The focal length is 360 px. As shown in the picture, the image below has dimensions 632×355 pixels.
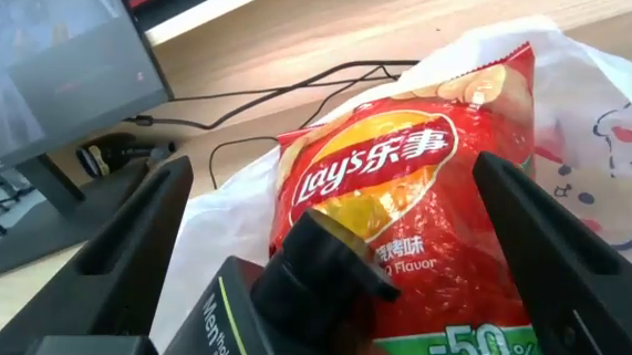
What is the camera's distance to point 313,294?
0.101 meters

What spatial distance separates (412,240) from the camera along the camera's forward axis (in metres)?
0.121

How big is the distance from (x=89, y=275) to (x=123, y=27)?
0.382 metres

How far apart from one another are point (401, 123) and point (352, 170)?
0.030 meters

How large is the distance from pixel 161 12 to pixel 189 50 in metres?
0.091

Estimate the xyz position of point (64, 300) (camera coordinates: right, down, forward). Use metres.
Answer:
(-0.049, 0.024, 0.069)

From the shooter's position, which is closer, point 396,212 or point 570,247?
point 570,247

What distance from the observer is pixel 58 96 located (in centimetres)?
39.2

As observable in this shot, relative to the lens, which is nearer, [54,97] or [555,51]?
[555,51]

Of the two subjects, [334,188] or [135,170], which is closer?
[334,188]

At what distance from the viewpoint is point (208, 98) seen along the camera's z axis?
20.29 inches

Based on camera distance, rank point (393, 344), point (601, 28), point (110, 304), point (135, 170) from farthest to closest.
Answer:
point (135, 170), point (601, 28), point (393, 344), point (110, 304)

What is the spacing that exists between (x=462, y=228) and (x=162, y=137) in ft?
1.757

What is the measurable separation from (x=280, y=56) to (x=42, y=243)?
36.9 centimetres

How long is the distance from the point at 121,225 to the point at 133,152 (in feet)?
1.752

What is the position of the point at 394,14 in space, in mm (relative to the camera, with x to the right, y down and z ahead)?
(88, -182, 406)

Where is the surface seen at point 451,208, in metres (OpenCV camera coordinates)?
(0.046, 0.011, 0.124)

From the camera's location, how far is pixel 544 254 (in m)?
0.086

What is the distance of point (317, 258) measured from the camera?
0.100 m

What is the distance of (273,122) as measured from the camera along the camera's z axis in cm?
47.4

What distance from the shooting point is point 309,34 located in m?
0.437

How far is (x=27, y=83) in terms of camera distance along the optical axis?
387mm

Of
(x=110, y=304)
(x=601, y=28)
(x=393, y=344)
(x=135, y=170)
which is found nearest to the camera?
(x=110, y=304)
